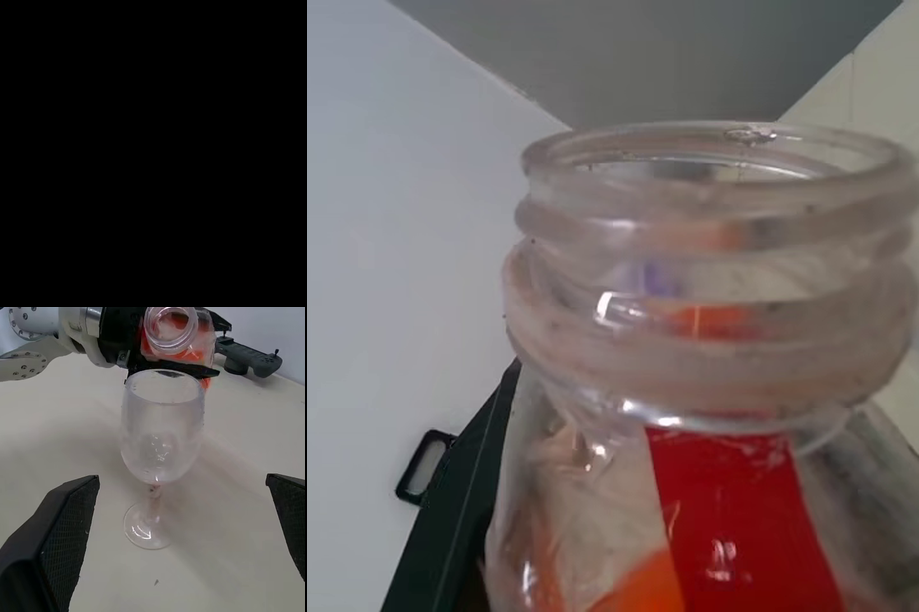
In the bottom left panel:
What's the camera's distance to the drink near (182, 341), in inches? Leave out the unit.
8.1

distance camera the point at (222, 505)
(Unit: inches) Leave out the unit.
12.4

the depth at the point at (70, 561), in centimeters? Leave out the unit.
7.2

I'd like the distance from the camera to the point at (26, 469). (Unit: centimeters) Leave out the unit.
34.0

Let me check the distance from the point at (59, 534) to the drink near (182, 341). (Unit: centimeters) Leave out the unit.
18.9

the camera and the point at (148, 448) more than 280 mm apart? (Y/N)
N

